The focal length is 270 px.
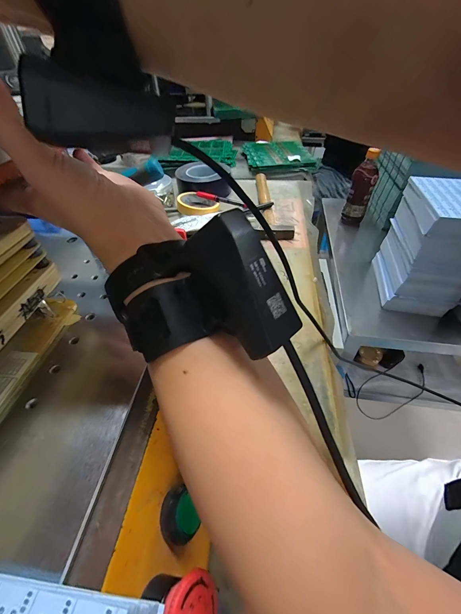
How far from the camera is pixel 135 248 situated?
0.158 metres

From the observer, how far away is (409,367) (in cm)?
66.3

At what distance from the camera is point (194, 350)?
0.140 m

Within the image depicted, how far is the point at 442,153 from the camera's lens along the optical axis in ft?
0.481

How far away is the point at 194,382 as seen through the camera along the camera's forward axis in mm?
133

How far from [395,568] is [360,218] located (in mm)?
792

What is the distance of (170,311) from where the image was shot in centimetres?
14.2

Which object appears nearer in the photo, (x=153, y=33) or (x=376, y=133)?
(x=153, y=33)

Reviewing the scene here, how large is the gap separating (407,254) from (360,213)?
1.038 feet

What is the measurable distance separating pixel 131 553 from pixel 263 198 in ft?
2.034

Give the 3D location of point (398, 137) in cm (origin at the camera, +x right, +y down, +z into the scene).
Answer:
(9.2, -9.3, 14.7)

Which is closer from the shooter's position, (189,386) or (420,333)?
(189,386)

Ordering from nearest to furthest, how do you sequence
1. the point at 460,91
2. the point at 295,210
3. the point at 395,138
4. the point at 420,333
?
1. the point at 460,91
2. the point at 395,138
3. the point at 420,333
4. the point at 295,210

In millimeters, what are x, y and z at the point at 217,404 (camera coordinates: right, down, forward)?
(-6, 47, 128)

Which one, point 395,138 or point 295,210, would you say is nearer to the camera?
point 395,138

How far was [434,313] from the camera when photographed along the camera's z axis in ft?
1.697

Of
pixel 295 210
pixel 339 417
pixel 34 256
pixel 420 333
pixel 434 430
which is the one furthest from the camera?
pixel 434 430

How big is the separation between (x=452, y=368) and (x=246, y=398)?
0.763 metres

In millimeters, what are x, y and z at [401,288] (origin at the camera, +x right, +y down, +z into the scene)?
(314, -35, 493)

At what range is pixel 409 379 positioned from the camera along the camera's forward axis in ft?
2.094

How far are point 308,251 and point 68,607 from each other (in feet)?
1.574

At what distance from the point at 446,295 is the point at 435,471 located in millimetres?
293

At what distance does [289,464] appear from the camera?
11.9cm
